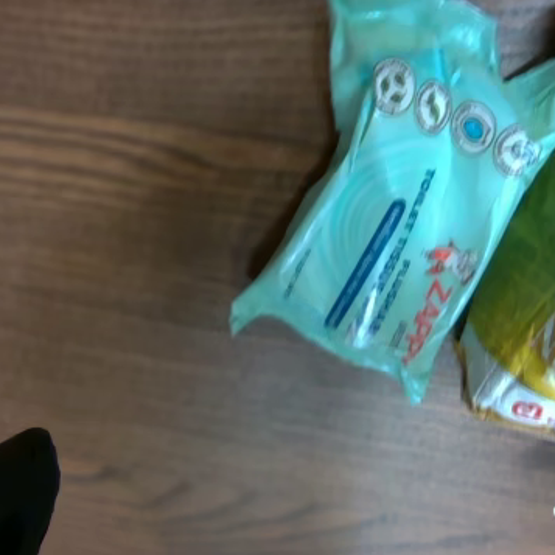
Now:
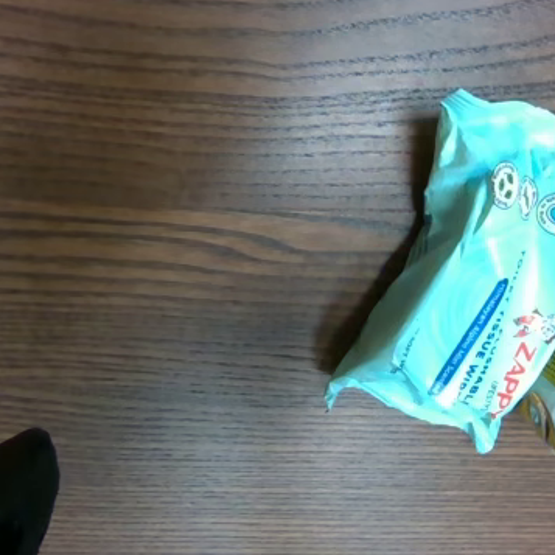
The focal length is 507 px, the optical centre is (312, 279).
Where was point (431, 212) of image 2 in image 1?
[339, 126]
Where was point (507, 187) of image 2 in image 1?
[394, 88]
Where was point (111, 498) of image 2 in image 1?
[56, 394]
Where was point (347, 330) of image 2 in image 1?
[267, 255]
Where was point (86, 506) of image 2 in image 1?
[36, 398]
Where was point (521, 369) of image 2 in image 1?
[434, 311]
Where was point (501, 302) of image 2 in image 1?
[398, 227]
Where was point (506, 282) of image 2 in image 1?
[402, 203]
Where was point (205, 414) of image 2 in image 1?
[134, 326]
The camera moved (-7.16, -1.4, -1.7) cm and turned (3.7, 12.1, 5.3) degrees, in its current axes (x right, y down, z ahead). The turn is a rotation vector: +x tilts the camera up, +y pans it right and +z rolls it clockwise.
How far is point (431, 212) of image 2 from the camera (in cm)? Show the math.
In image 1: (339, 126)
Lens distortion: small
With the camera's turn undone = (339, 126) rotated by (-3.7, -12.1, -5.3) degrees = (219, 162)
Parallax in x = 219 - 431 = -212 px
Pixels from centre = 219 - 312 = -93 px
Depth = (focal length * move right - pixels from centre * move ahead) / parallax = (507 * (-7.16) - (-93) * (-1.7)) / (-212) = (-3630.12 - 158.1) / (-212) = -3788.22 / (-212) = 17.9 cm
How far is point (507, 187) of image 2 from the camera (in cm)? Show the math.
In image 1: (394, 88)
Lens distortion: small
With the camera's turn undone = (394, 88) rotated by (-3.7, -12.1, -5.3) degrees = (270, 124)
Parallax in x = 270 - 507 = -237 px
Pixels from centre = 270 - 312 = -42 px
Depth = (focal length * move right - pixels from centre * move ahead) / parallax = (507 * (-7.16) - (-42) * (-1.7)) / (-237) = (-3630.12 - 71.4) / (-237) = -3701.52 / (-237) = 15.6 cm
